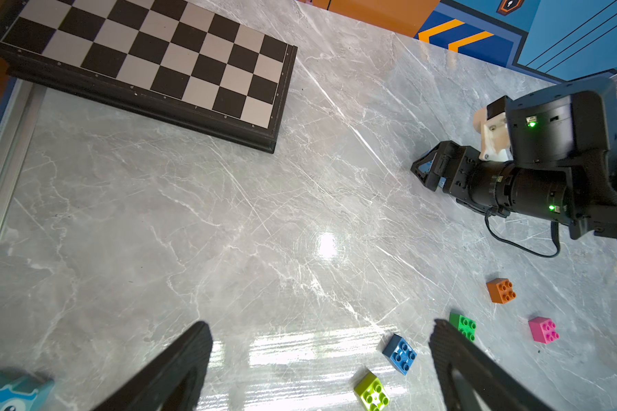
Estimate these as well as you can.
Tell me the horizontal and vertical moves to align the end effector with the light-blue lego brick at (399, 352).
(A) right 106 mm and down 226 mm
(B) left 106 mm and down 226 mm
(C) left 106 mm and up 226 mm
(D) right 106 mm and up 226 mm

(A) right 106 mm and down 226 mm

Tell me the sideways offset of the green brick at (466, 325) relative to the end effector.
(A) left 222 mm
(B) right 222 mm

(B) right 222 mm

Do you know how far the fingertips are from the orange brick at (500, 286)?
(A) 874 mm
(B) 214 mm
(C) 432 mm
(D) 106 mm

(C) 432 mm

Along the approach direction, how far must the gripper still advance to reach the light-blue lego brick at (399, 352)?
(A) 132 mm
(B) 222 mm

(A) 132 mm

what is distance of the green brick at (466, 325) to the camera
(A) 356 mm
(B) 136 mm
(C) 220 mm

(A) 356 mm

